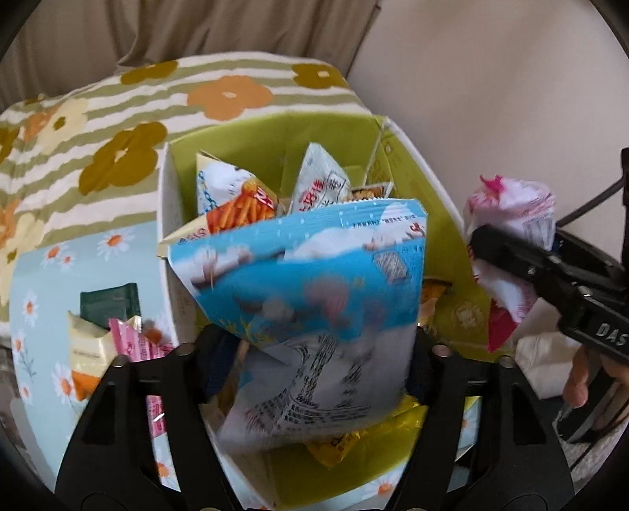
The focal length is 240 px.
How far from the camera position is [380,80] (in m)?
0.914

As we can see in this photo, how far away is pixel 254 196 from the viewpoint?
172mm

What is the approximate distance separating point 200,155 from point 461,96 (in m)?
0.812

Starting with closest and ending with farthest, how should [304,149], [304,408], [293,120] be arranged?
[304,408] → [293,120] → [304,149]

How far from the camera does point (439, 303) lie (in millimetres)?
247

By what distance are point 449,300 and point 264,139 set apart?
0.263 metres

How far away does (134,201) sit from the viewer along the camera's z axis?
1.462 feet

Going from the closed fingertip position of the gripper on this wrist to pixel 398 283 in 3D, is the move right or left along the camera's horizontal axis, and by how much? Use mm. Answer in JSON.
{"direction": "right", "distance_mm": 27}

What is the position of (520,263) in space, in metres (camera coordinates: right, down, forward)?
(0.096, 0.010, 0.083)

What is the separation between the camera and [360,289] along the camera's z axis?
75 mm

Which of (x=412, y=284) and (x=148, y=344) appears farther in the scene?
(x=148, y=344)

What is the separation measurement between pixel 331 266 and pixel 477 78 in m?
0.843

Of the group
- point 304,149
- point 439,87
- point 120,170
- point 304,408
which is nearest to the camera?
point 304,408

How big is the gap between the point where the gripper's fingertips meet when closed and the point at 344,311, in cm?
5.7

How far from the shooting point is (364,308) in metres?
0.075

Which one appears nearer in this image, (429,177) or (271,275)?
(271,275)

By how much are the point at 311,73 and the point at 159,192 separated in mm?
979

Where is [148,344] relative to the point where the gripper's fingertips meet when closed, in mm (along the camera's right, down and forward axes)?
(-137, 50, 22)

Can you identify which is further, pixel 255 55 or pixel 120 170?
pixel 255 55

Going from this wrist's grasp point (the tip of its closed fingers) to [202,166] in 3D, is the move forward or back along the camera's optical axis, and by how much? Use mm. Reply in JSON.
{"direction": "forward", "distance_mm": 60}

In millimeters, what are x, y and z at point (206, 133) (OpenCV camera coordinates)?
(-100, -99, 190)

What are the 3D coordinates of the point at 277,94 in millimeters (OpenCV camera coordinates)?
(-134, -518, 733)

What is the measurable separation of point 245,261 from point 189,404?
0.048m

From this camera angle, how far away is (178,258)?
0.076 m

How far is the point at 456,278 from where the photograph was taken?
0.727ft

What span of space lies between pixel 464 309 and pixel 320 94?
854 mm

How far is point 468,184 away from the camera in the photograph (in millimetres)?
668
